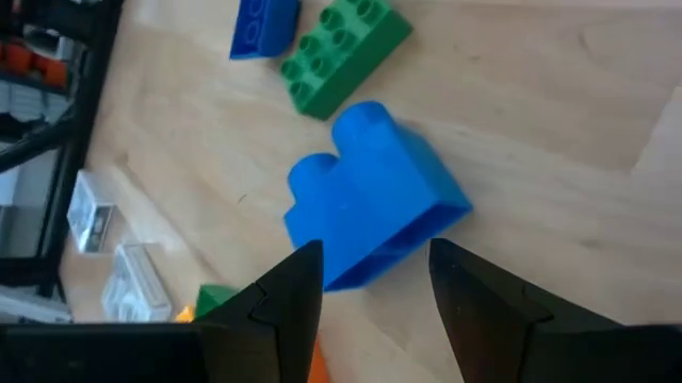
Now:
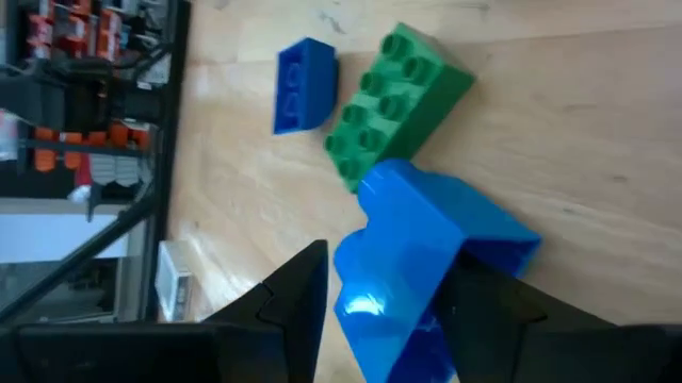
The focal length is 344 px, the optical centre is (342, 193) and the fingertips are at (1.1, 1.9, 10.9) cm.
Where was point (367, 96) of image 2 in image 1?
[323, 30]
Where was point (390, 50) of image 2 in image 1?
out of view
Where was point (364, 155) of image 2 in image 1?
[314, 79]
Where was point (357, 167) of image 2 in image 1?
[306, 89]
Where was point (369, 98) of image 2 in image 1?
[325, 32]
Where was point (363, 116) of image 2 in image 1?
[318, 45]
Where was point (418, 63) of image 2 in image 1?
[370, 4]
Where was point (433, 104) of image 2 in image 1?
[377, 43]
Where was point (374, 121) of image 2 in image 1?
[327, 51]
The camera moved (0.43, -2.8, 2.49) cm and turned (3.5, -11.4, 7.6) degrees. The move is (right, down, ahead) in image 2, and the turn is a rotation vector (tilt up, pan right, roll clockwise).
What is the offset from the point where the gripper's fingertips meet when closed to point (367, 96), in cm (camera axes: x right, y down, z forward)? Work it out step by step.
Same point in image 1: (323, 30)
Lens distortion: small
Corrected for the turn = (323, 30) rotated by (-3.5, 11.4, -7.6) degrees = (372, 54)
Disparity in y = 54 - 96 = -42 px
Pixels from centre = 54 - 193 = -139 px
Depth = (focal length × move down - pixels from centre × move ahead) / disparity = (344 × (-2.8) - (-139) × 2.49) / (-42) = (-963.2 - (-346.11)) / (-42) = -617.09 / (-42) = 14.7 cm
Right of the camera = (x - centre x) × depth / focal length = (367 - 342) × 14.7 / 344 = 1.1 cm
Down from the camera = (y - centre y) × depth / focal length = (96 - 193) × 14.7 / 344 = -4.1 cm
From the fingertips = (right, down, depth) - fingertips = (1.1, -4.1, 14.7) - (1.1, 1.9, 10.9) = (0.0, -6.0, 3.8) cm
Is that point where the fingertips would close? no
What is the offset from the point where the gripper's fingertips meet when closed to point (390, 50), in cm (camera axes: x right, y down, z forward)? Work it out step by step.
Same point in image 1: out of view, so can't triangulate
Depth ≈ 13.1 cm
Right of the camera = (x - centre x) × depth / focal length = (390 - 342) × 13.1 / 344 = 1.8 cm
Down from the camera = (y - centre y) × depth / focal length = (50 - 193) × 13.1 / 344 = -5.4 cm
From the fingertips = (right, down, depth) - fingertips = (1.8, -5.4, 13.1) - (1.1, 1.9, 10.9) = (0.7, -7.3, 2.2) cm
Is that point where the fingertips would close? no
